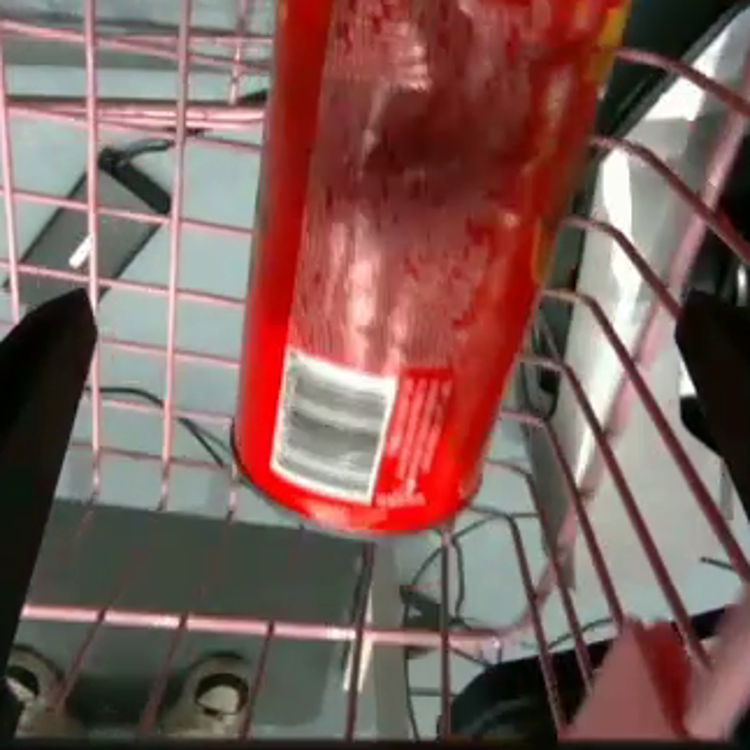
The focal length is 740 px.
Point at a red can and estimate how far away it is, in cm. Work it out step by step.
Location: (402, 219)
Opposite edges: (262, 201), (555, 231)
Apparent size = √((555 - 262)² + (231 - 201)²) = 295 px
Actual size ≈ 5.7 cm
Depth = focal length · actual size / apparent size = 740 · 5.7 / 295 = 14.3 cm
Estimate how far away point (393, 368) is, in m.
0.145
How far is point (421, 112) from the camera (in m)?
0.122
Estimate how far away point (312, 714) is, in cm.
124.7
